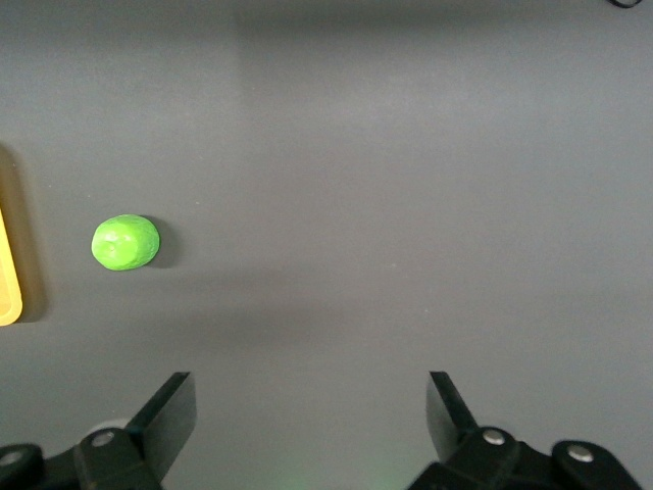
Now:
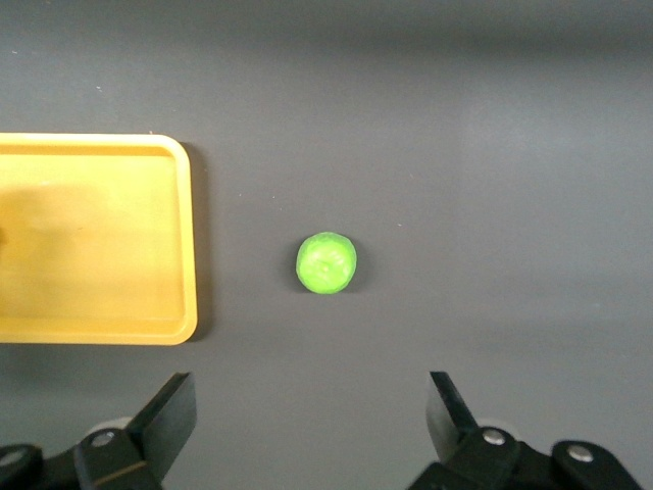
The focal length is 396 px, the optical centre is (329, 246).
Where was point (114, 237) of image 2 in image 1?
out of view
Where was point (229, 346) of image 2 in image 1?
[64, 324]
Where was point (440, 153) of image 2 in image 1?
[225, 134]
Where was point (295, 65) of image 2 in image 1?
[79, 62]
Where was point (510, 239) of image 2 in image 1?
[303, 210]
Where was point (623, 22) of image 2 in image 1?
out of view
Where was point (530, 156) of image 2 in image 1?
[309, 131]
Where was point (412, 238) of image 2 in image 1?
[212, 215]
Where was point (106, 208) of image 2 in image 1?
out of view
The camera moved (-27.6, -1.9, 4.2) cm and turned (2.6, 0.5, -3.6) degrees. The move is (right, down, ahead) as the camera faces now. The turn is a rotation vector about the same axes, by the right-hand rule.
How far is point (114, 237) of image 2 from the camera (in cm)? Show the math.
Same point in image 1: out of view, so can't triangulate
Depth by eye ≈ 51.7 cm
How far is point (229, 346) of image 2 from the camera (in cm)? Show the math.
Same point in image 1: (64, 324)
Lens distortion: small
Corrected for the turn = (64, 324) rotated by (-2.6, -0.5, 3.6) degrees = (51, 326)
Disparity in x = 51 − 229 = -178 px
Pixels from centre = 51 − 329 = -278 px
Depth = (focal length × move right − pixels from centre × move ahead) ÷ disparity = (396 × (-27.6) − (-278) × 4.2) ÷ (-178) = (-10929.6 − (-1167.6)) ÷ (-178) = -9762 ÷ (-178) = 54.8 cm
